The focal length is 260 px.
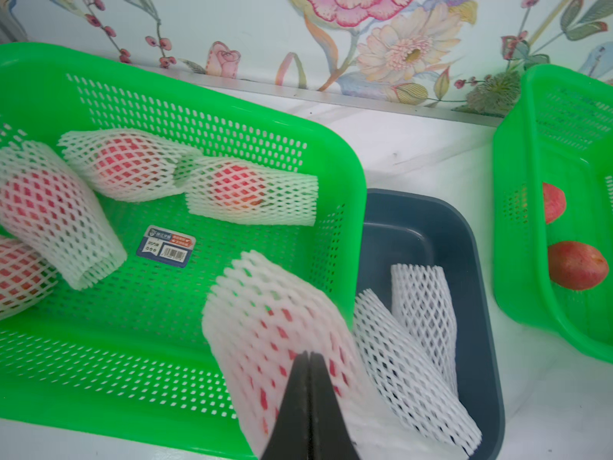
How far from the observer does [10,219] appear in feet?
0.726

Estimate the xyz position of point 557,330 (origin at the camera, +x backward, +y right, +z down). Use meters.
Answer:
(-0.241, 0.236, 0.088)

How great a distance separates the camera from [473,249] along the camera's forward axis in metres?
0.281

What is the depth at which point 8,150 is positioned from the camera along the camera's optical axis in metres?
0.232

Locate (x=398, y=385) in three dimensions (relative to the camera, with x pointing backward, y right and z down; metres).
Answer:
(-0.218, 0.077, 0.122)

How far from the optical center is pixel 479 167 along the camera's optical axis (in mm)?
403

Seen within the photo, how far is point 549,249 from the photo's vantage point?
13.65 inches

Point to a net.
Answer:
[247,286]

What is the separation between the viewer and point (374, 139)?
0.385 m

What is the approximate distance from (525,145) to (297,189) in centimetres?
28.4

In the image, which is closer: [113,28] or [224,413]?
[224,413]

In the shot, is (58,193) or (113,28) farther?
(113,28)

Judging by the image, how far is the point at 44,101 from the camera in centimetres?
25.6

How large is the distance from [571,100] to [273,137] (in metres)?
0.459

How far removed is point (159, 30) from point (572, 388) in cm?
68.2

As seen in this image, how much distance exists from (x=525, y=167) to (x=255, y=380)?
15.06 inches

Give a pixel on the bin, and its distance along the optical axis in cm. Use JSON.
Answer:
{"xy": [423, 215], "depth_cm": 31.1}

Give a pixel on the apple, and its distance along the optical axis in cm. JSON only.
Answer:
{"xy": [285, 316], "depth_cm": 11.2}

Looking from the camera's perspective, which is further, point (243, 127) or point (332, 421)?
point (243, 127)

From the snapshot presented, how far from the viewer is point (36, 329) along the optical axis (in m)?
0.240
